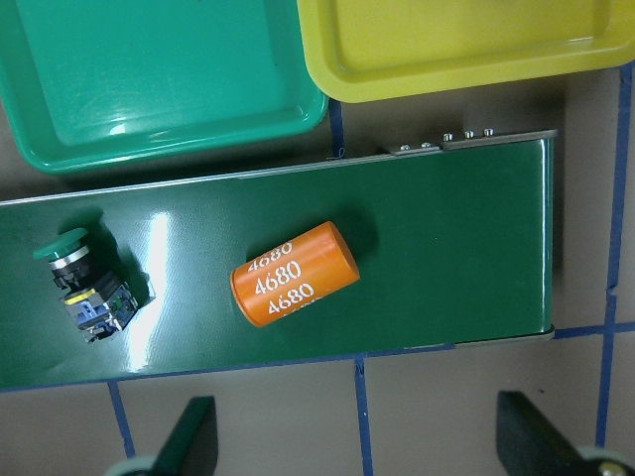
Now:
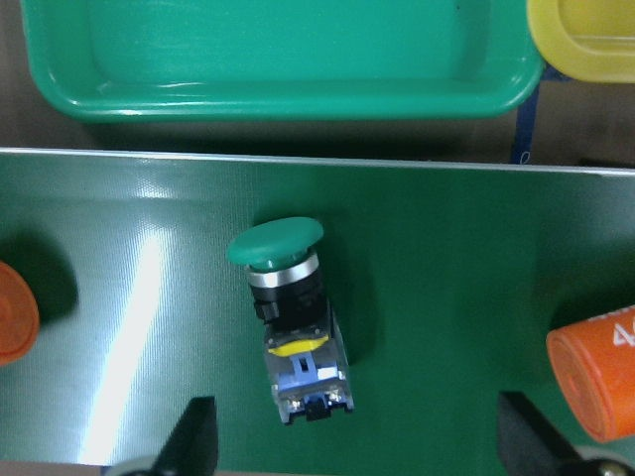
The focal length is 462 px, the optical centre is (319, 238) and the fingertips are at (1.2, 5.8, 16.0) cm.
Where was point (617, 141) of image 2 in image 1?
[401, 131]
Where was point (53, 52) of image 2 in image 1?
[29, 135]
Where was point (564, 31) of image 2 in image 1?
[331, 76]
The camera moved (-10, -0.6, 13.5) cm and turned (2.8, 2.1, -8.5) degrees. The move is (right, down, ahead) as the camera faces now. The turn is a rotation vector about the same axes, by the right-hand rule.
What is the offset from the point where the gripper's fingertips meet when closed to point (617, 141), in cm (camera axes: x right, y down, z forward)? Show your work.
Same point in image 1: (401, 131)
Lens distortion: small
Without the rotation = (401, 131) rotated by (-2.8, -2.1, 8.5) degrees = (396, 167)
Disparity in x = 396 - 617 = -221 px
Pixels from centre = 396 - 319 = 77 px
Depth = (focal length · move right - pixels from centre · move ahead) / disparity = (462 · (-10) - 77 · 13.5) / (-221) = (-4620 - 1039.5) / (-221) = -5659.5 / (-221) = 25.6 cm
Right of the camera = (x - centre x) · depth / focal length = (617 - 319) · 25.6 / 462 = 16.5 cm
Down from the camera = (y - centre y) · depth / focal length = (141 - 238) · 25.6 / 462 = -5.4 cm
From the fingertips = (right, down, depth) - fingertips = (16.5, -5.4, 25.6) - (1.2, 5.8, 16.0) = (15.3, -11.2, 9.6) cm
Between the fingers? no
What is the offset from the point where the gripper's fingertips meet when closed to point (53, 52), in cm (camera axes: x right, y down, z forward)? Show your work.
Same point in image 1: (29, 135)
Lens distortion: small
Without the rotation = (29, 135) rotated by (-2.8, -2.1, 8.5) degrees = (26, 113)
Disparity in y = 113 - 52 = 61 px
Pixels from centre = 113 - 238 = -125 px
Depth = (focal length · move down - pixels from centre · move ahead) / disparity = (462 · (-0.6) - (-125) · 13.5) / 61 = (-277.2 - (-1687.5)) / 61 = 1410.3 / 61 = 23.1 cm
Right of the camera = (x - centre x) · depth / focal length = (53 - 319) · 23.1 / 462 = -13.3 cm
Down from the camera = (y - centre y) · depth / focal length = (52 - 238) · 23.1 / 462 = -9.3 cm
From the fingertips = (right, down, depth) - fingertips = (-13.3, -9.3, 23.1) - (1.2, 5.8, 16.0) = (-14.5, -15.1, 7.1) cm
Between the fingers? no
